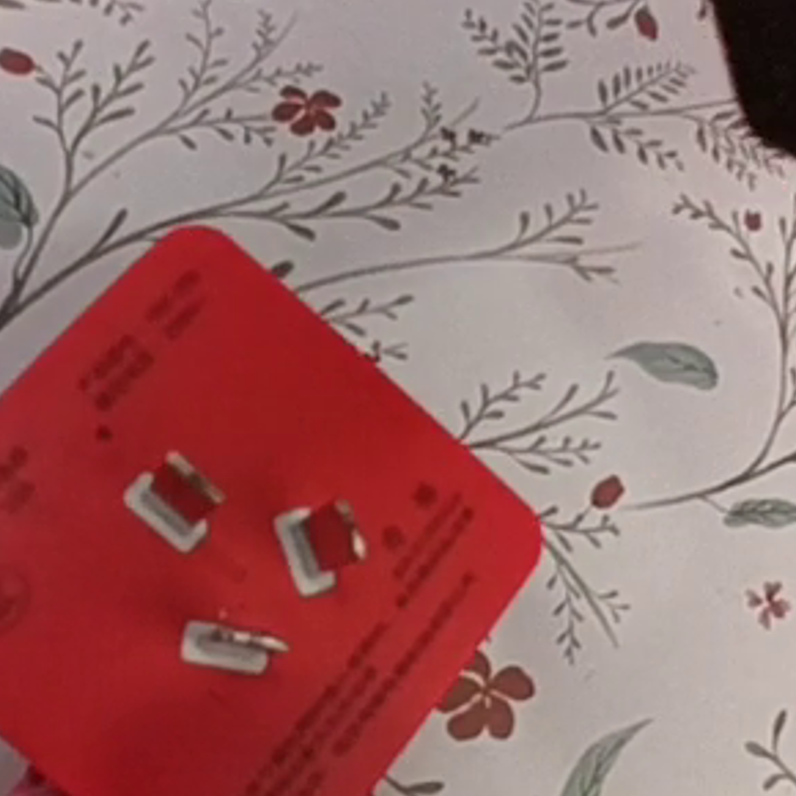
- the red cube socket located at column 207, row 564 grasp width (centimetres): 5.8
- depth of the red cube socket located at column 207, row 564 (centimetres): 9.9
